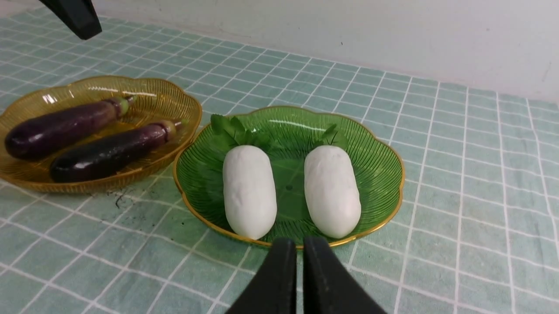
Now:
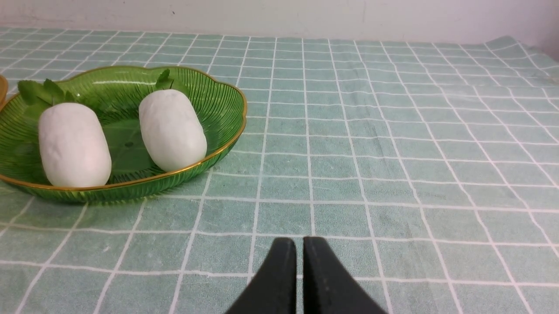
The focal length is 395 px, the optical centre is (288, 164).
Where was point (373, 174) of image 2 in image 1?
[528, 285]
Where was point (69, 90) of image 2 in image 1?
[249, 128]
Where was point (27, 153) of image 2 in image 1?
[209, 179]
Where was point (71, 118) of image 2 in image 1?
[252, 166]
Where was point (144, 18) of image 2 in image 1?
[313, 44]
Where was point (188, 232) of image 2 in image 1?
hidden
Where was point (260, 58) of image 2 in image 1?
[420, 106]
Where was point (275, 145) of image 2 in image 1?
[425, 220]
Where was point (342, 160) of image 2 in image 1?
[495, 258]
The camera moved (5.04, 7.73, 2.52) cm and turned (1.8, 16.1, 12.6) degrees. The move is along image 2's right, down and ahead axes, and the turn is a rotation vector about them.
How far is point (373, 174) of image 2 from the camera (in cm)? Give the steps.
Same point in image 1: (528, 285)
Lens distortion: small
With the camera's turn undone = (528, 285) rotated by (-1.8, -16.1, -12.6) degrees = (416, 245)
Disparity in y = 245 - 174 = 71 px
Pixels from centre = 245 - 164 = 81 px
Depth = (focal length * move down - pixels from centre * move ahead) / disparity = (395 * 7.73 - 81 * 2.52) / 71 = (3053.35 - 204.12) / 71 = 2849.23 / 71 = 40.1 cm
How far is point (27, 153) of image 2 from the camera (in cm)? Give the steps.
Same point in image 1: (209, 179)
Lens distortion: small
With the camera's turn undone = (209, 179) rotated by (-1.8, -16.1, -12.6) degrees = (91, 225)
Disparity in y = 225 - 153 = 72 px
Pixels from centre = 225 - 164 = 61 px
Depth = (focal length * move down - pixels from centre * move ahead) / disparity = (395 * 7.73 - 61 * 2.52) / 72 = (3053.35 - 153.72) / 72 = 2899.63 / 72 = 40.3 cm
